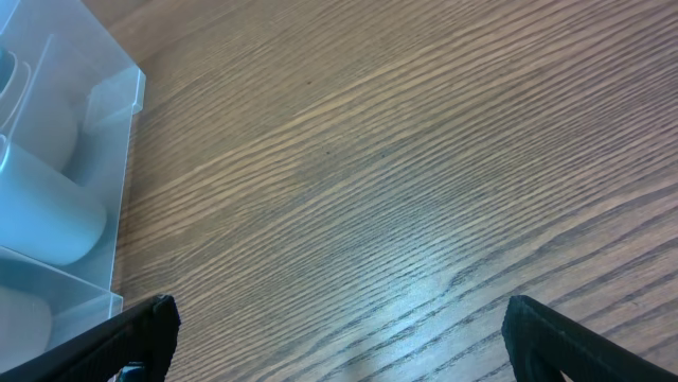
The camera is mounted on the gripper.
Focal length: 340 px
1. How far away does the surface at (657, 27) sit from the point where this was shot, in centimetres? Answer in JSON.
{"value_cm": 20.9}
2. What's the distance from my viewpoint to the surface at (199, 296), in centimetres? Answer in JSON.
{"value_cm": 22.4}
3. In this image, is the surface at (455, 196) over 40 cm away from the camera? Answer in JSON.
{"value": false}
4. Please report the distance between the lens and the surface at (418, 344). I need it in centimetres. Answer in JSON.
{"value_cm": 16.9}
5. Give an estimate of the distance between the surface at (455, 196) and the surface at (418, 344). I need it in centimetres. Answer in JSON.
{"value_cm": 8.3}
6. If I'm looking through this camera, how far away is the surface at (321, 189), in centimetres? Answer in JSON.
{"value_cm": 23.4}
